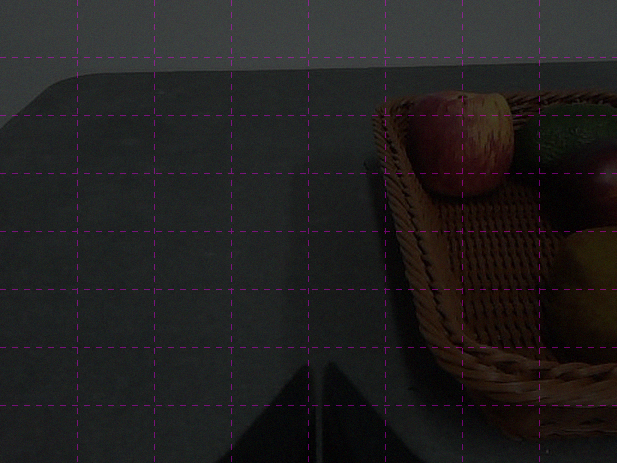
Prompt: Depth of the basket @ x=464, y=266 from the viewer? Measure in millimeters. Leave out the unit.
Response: 341

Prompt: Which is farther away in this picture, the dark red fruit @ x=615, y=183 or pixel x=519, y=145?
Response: pixel x=519, y=145

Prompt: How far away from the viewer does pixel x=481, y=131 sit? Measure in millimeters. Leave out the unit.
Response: 368

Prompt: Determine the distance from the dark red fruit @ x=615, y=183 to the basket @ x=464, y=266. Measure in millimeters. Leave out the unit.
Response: 95

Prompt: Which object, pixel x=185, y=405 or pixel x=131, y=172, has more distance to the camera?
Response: pixel x=131, y=172

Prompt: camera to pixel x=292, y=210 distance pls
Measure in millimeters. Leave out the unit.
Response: 423

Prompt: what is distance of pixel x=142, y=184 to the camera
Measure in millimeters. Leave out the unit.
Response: 464

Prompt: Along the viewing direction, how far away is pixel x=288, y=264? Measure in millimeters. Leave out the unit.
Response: 366

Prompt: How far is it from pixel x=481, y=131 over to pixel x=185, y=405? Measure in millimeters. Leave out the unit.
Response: 240

